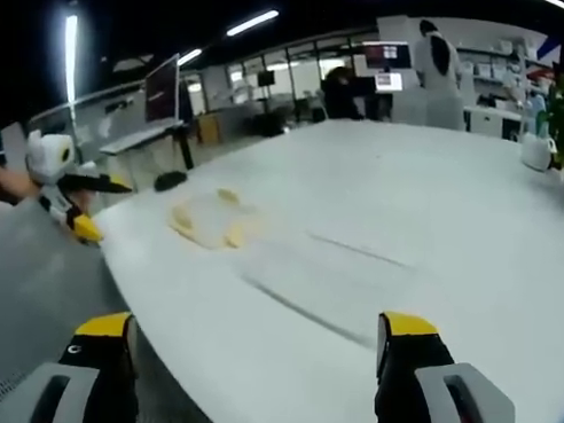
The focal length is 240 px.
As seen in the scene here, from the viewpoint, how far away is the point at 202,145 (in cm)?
454.9

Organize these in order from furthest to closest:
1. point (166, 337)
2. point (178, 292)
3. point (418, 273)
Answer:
1. point (178, 292)
2. point (418, 273)
3. point (166, 337)

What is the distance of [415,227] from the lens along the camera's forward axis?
11.96 inches

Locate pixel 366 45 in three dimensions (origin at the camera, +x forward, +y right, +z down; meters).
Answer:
(2.482, 1.164, -2.119)

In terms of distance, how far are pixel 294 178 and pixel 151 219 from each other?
1.021 ft

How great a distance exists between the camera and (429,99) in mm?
1387

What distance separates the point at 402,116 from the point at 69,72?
5136 mm

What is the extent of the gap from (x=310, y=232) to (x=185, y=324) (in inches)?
7.90

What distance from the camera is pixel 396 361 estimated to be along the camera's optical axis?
64mm

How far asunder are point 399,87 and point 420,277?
128.19 inches

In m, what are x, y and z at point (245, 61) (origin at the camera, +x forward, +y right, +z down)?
(4.658, -0.729, -3.362)

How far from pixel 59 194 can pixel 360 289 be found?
0.43 meters

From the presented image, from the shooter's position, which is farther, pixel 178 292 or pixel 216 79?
pixel 216 79

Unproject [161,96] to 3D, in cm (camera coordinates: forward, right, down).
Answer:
(74.3, -43.6, -42.4)

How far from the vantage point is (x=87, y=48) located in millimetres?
2383

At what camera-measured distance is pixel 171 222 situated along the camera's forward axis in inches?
16.11

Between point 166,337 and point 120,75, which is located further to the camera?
point 120,75

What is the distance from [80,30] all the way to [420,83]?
4.49 metres

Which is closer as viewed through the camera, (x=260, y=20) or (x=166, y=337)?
(x=166, y=337)

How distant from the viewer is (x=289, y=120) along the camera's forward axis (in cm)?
483.1

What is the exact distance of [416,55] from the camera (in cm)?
183.5

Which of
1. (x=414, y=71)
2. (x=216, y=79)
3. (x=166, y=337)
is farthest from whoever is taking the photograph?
(x=216, y=79)

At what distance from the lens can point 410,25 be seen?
331.1 cm
